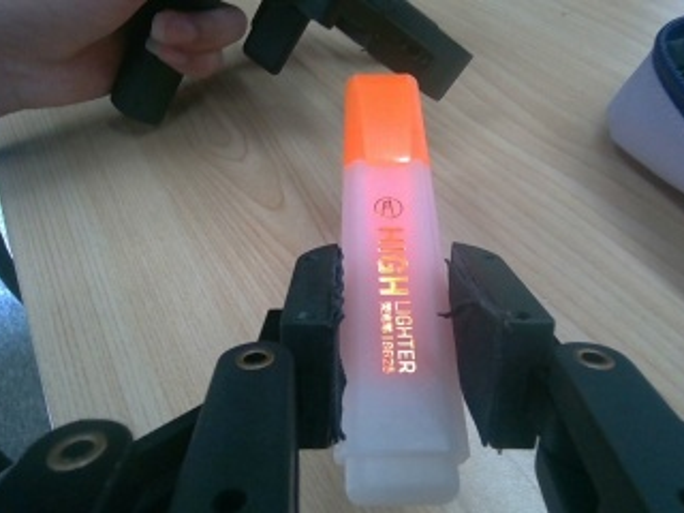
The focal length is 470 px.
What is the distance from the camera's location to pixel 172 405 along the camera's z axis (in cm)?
14.3

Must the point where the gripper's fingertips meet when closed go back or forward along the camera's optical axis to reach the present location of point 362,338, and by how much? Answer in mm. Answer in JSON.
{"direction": "back", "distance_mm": 22}

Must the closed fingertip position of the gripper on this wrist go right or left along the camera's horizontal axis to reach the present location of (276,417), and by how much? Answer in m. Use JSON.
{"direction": "left", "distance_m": 0.020}

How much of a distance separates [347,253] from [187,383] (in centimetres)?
7.6

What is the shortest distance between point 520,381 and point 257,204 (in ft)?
0.460

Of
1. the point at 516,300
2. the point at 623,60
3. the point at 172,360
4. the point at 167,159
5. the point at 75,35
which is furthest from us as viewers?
the point at 623,60

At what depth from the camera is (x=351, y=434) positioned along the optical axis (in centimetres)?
8.1

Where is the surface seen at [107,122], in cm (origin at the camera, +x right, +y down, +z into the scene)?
(-11.7, -6.7, 23.4)

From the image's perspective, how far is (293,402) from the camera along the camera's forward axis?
0.062 meters

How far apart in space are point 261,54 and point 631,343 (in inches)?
6.65

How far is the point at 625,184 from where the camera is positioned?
18.2 cm

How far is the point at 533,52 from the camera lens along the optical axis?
0.800 feet

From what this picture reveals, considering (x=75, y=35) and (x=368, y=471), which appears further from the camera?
(x=75, y=35)

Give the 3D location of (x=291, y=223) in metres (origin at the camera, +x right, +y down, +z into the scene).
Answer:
(-0.020, -0.013, 0.183)

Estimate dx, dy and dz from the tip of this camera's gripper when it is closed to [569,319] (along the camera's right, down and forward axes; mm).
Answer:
(62, 14, 37)

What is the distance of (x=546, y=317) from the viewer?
2.83 inches

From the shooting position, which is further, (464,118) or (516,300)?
(464,118)

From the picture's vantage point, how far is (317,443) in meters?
0.077

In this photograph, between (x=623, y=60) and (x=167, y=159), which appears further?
(x=623, y=60)

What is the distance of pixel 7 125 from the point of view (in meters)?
0.240

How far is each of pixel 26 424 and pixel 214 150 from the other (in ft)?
2.612

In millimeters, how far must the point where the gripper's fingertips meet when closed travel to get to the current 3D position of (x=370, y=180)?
29

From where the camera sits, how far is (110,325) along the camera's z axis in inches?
6.36

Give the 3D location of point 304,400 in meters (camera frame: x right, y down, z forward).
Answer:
(-0.006, 0.023, 0.076)

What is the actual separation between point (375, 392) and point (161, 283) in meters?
0.114

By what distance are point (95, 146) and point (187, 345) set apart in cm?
12.5

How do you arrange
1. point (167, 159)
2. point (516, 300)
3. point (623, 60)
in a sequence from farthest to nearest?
point (623, 60)
point (167, 159)
point (516, 300)
